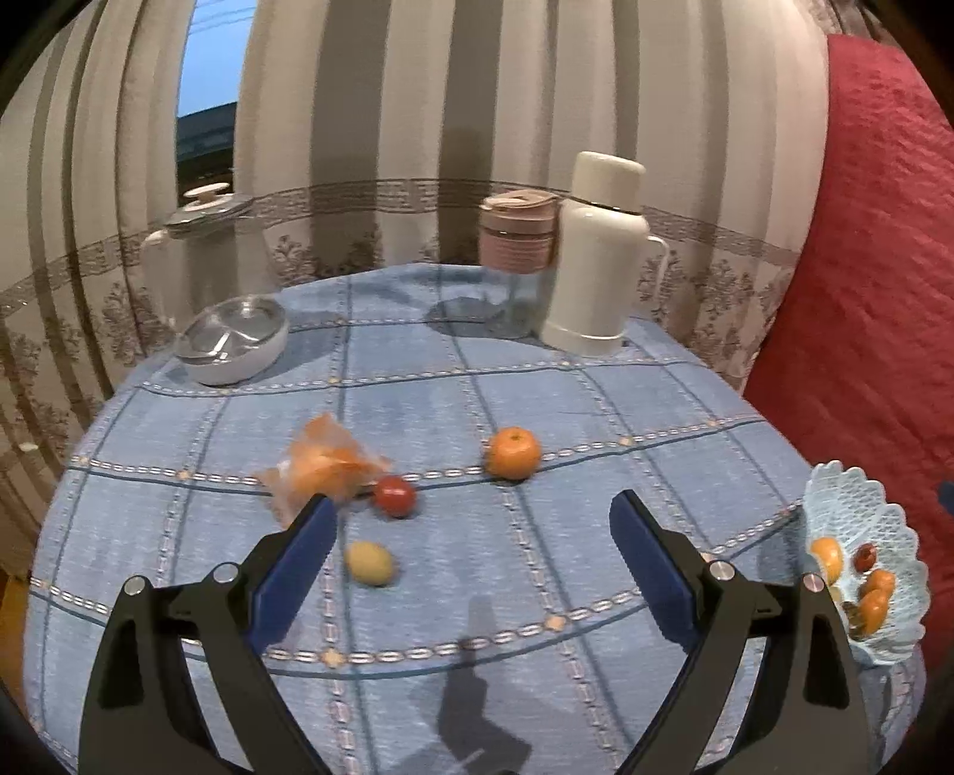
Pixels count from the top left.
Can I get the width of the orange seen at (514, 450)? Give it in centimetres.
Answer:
3.9cm
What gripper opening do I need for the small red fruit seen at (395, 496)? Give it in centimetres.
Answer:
2.9cm
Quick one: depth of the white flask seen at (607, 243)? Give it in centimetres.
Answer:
36.4cm
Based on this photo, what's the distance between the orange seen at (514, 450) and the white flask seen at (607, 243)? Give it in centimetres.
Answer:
26.2cm
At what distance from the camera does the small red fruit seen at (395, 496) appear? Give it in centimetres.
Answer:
23.2cm
